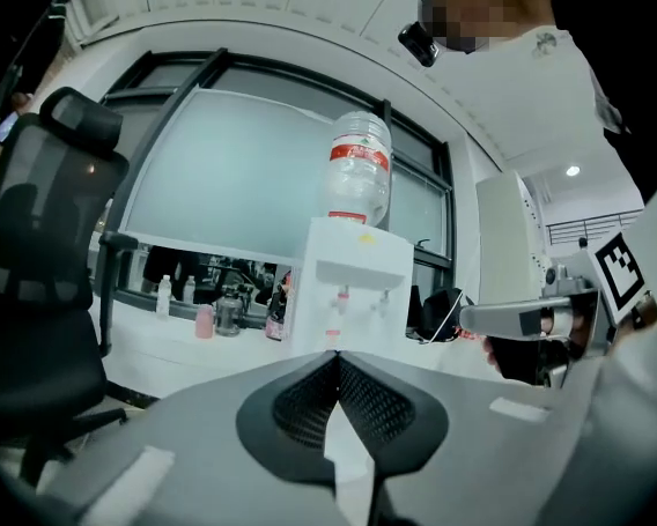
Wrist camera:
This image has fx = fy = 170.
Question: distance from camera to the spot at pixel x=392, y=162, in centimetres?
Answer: 133.0

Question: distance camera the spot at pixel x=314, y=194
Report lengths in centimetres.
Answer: 110.7

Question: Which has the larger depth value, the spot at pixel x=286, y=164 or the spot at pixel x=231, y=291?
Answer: spot at pixel x=286, y=164

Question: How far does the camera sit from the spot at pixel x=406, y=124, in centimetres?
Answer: 151.8

